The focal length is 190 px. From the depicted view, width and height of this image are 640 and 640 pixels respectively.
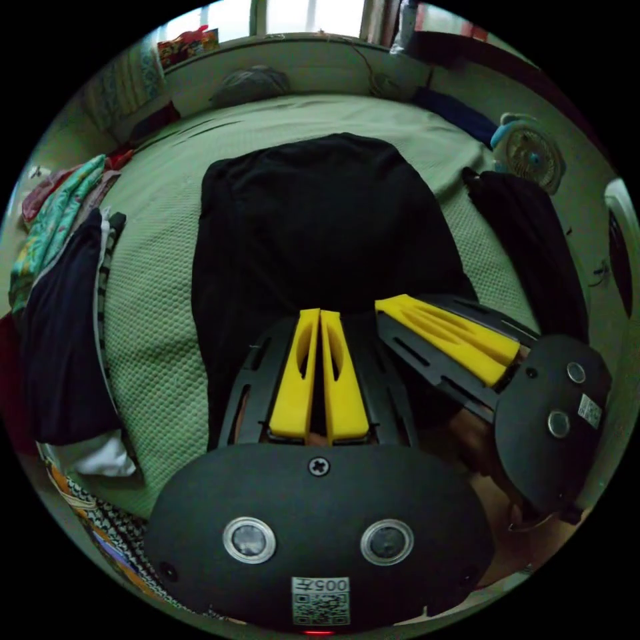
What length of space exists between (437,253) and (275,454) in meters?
0.26

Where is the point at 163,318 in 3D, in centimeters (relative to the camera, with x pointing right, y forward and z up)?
(-19.0, 17.5, 0.9)

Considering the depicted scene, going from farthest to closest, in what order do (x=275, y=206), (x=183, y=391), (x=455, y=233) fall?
(x=455, y=233) > (x=275, y=206) > (x=183, y=391)

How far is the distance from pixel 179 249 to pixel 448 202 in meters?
0.44

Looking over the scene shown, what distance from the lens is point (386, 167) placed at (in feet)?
0.75

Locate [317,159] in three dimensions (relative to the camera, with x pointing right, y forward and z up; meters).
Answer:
(-0.008, 0.225, 0.259)

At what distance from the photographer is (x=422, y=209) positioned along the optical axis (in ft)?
0.70

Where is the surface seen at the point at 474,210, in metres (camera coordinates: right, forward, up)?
(0.297, 0.252, 0.226)

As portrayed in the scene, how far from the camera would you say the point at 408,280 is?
0.20m

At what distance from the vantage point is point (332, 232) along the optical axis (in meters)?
0.20

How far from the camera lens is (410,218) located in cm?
20.9

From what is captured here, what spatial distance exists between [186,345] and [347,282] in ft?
0.62

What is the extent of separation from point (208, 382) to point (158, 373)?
2.96 inches

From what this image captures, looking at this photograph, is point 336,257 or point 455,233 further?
point 455,233

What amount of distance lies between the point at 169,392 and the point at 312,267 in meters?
0.22

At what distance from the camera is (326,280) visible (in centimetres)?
18.7

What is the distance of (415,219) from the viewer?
0.21m

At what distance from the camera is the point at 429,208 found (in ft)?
0.71

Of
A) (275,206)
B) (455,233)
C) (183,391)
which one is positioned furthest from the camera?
(455,233)

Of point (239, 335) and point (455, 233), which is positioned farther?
point (455, 233)

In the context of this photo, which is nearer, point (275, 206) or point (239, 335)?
point (239, 335)

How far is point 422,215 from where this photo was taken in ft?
0.69
